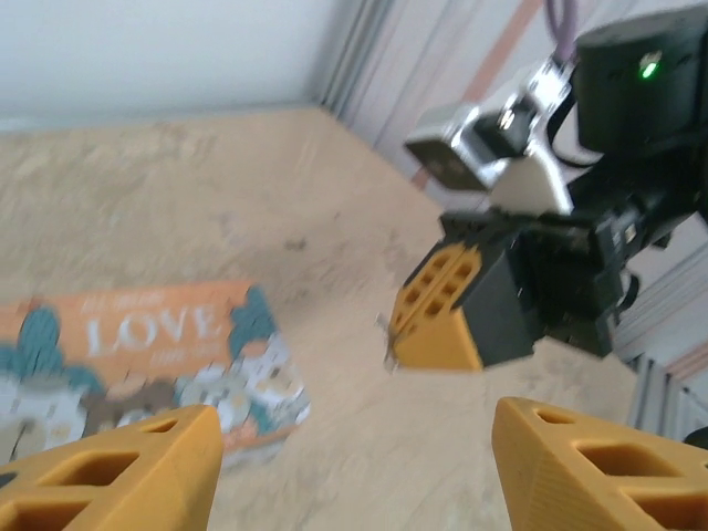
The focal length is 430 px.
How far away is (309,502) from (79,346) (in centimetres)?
20.0

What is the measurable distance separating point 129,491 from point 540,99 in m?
0.200

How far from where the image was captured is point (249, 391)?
291 millimetres

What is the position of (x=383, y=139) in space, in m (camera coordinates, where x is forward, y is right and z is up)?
(0.851, 0.067, 0.242)

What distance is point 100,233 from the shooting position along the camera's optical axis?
419 millimetres

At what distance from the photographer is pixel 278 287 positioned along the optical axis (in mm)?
466

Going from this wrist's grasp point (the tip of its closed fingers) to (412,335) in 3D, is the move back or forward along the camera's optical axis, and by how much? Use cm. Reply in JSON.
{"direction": "forward", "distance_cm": 11.1}

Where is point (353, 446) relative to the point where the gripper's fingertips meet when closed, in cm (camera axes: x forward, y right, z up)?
(28.0, 0.3, -12.5)

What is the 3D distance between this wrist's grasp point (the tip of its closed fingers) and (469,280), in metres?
0.125

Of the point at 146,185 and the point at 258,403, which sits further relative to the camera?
the point at 146,185

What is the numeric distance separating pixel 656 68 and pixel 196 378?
1.010 feet

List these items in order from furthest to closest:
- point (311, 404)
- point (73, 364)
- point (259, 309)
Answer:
point (311, 404), point (259, 309), point (73, 364)

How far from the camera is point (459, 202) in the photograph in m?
0.792

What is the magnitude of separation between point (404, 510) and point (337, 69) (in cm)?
76.9

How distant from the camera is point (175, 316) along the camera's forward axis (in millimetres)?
306

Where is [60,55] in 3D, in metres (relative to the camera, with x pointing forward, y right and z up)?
(0.531, -0.360, 0.257)

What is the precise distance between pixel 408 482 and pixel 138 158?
463 mm

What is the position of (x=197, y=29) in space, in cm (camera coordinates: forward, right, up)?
(63.8, -22.7, 34.8)

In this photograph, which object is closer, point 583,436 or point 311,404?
point 583,436

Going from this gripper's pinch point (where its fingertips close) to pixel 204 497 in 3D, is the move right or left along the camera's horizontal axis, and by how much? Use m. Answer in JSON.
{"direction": "left", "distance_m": 0.030}

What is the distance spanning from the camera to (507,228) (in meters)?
0.216

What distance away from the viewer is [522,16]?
643 millimetres

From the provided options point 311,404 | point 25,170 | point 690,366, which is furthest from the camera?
point 690,366

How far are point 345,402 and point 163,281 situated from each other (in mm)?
208

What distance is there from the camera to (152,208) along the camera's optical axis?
471 mm

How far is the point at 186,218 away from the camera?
481mm

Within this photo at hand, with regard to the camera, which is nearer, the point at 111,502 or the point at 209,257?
the point at 111,502
